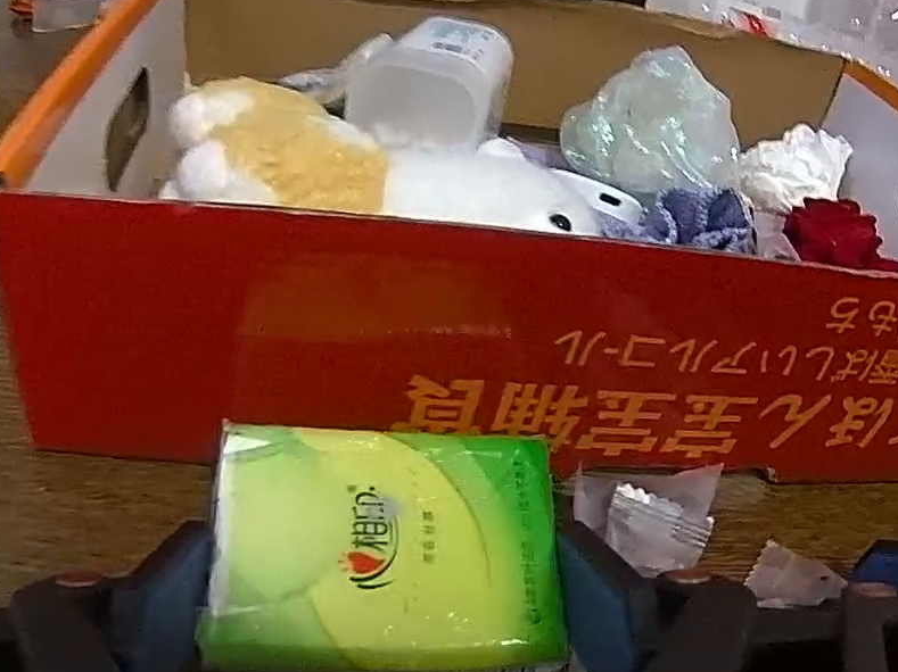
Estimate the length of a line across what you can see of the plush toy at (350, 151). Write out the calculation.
Actual size: about 11.0 cm
Endpoints: (173, 135), (548, 169)
Apparent size = sqrt((548 - 173)^2 + (169 - 135)^2) = 377 px
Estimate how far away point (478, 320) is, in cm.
16.9
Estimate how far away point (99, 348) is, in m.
0.170
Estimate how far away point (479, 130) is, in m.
0.254
